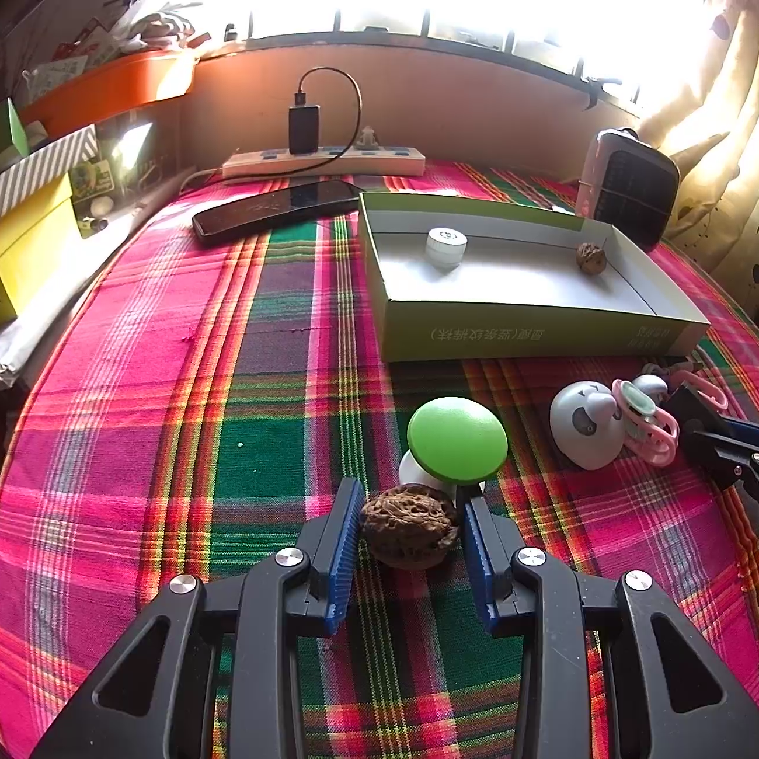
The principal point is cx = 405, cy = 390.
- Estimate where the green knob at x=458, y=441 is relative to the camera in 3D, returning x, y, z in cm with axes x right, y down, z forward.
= (1.6, 1.4, 11.3)
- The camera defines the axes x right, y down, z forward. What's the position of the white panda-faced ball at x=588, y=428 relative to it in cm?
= (7.6, 1.3, 13.9)
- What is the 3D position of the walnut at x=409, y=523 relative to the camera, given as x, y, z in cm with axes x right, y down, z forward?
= (0.0, 3.5, 9.6)
